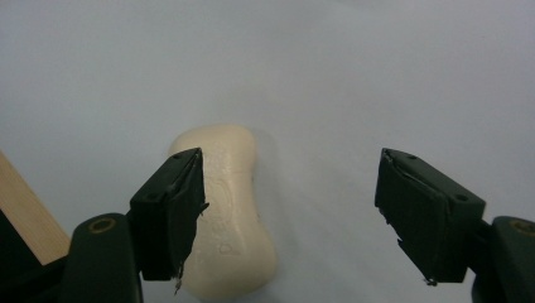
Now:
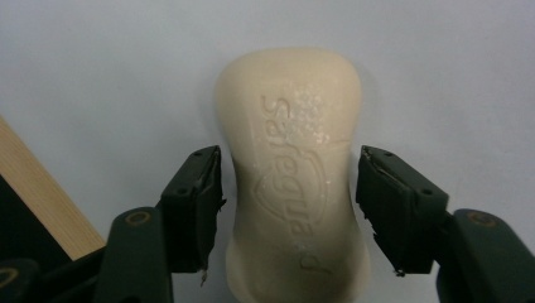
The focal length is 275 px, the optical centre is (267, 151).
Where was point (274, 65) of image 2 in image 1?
[199, 135]
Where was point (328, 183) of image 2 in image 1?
[235, 200]
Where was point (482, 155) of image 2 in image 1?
[353, 178]
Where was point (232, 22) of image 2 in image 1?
[182, 115]
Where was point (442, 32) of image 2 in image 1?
[311, 106]
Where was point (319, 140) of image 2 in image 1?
[224, 173]
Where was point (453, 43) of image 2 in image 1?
[319, 111]
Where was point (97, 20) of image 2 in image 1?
[98, 124]
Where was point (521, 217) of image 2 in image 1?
hidden
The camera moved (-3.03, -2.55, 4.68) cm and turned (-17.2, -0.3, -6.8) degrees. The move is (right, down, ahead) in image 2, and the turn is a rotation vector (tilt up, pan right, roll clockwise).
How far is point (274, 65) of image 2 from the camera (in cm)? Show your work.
In image 1: (199, 135)
Lens distortion: small
Corrected for the turn = (199, 135) rotated by (17.2, 0.3, 6.8) degrees = (203, 40)
Shift in x = 203 − 274 = -71 px
Pixels from centre = 203 − 267 = -64 px
Depth = (focal length × move right − pixels from centre × move ahead) / shift = (275 × (-3.03) − (-64) × 4.68) / (-71) = (-833.25 − (-299.52)) / (-71) = -533.73 / (-71) = 7.5 cm
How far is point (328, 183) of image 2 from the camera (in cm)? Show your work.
In image 1: (235, 200)
Lens distortion: small
Corrected for the turn = (235, 200) rotated by (17.2, 0.3, 6.8) degrees = (236, 113)
Shift in x = 236 − 328 = -92 px
Pixels from centre = 236 − 267 = -31 px
Depth = (focal length × move right − pixels from centre × move ahead) / shift = (275 × (-3.03) − (-31) × 4.68) / (-92) = (-833.25 − (-145.08)) / (-92) = -688.17 / (-92) = 7.5 cm
